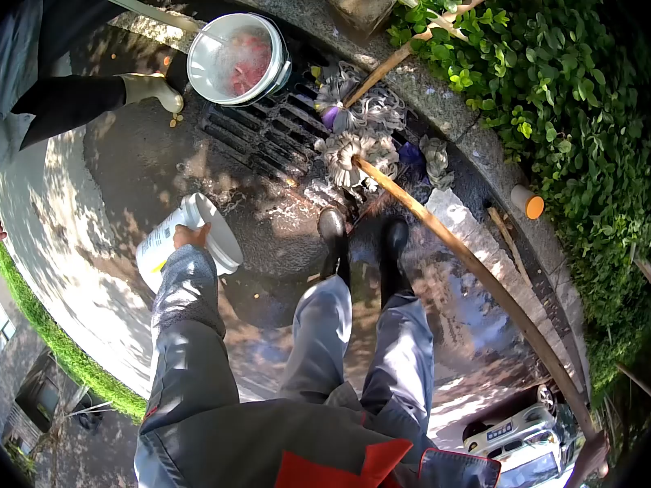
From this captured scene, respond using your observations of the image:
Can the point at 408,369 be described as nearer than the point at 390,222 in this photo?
Yes

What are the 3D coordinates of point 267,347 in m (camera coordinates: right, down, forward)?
(-0.388, 0.702, 1.555)

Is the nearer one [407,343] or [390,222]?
[407,343]

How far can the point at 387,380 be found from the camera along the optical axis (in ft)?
1.746

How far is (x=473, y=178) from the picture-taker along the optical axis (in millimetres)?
830

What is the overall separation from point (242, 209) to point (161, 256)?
477 millimetres

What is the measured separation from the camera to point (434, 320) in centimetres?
130.4

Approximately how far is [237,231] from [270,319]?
0.579m

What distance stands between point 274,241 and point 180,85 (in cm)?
81.6

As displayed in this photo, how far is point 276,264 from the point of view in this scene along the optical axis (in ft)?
3.762

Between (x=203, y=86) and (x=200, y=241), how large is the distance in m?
0.490

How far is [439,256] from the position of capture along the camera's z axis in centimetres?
107.5

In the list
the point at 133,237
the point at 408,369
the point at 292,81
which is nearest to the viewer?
the point at 408,369

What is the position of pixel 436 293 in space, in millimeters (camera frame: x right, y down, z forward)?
(569, 257, 1179)

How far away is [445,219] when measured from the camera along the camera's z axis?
3.080 ft

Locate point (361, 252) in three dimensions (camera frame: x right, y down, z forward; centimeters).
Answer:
(15.1, 3.7, 105.3)

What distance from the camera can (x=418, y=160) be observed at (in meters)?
0.837

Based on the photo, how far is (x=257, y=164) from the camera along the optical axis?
3.002ft

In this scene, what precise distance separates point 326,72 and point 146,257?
81.8cm

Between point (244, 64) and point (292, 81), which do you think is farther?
point (292, 81)

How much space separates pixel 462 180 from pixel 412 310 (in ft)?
1.775

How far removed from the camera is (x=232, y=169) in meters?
0.916

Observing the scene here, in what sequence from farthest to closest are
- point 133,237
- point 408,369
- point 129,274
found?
1. point 129,274
2. point 133,237
3. point 408,369
